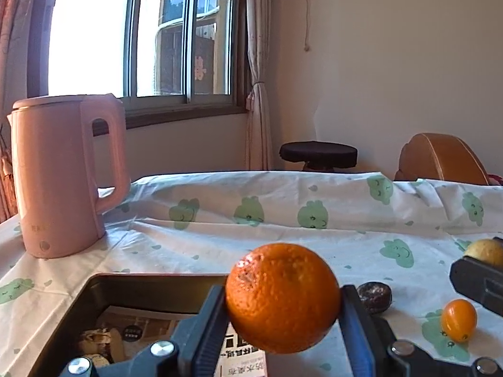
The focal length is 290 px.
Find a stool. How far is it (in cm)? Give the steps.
Location: (319, 155)
Edge pixels: (279, 154), (356, 158)
Size in pixels = √((356 - 279)² + (158 - 154)²) = 77 px
True size ≈ 57.8 cm
Depth = focal length · true size / size in pixels = 290 · 57.8 / 77 = 217.7 cm
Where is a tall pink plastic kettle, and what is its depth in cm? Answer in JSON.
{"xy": [62, 207], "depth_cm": 30.6}
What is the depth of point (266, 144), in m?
2.42
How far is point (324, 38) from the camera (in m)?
2.20
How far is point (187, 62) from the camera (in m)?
1.62
